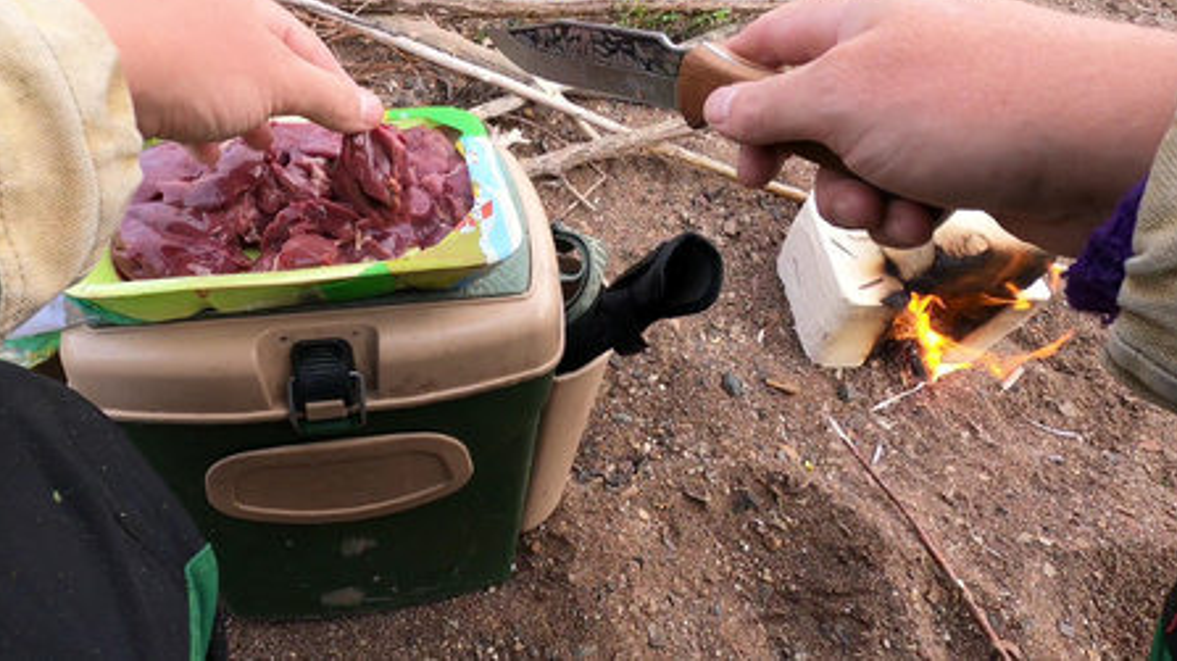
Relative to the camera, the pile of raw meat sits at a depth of 24 inches.
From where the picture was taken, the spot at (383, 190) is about 24 inches away.
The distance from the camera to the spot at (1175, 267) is 15 inches.
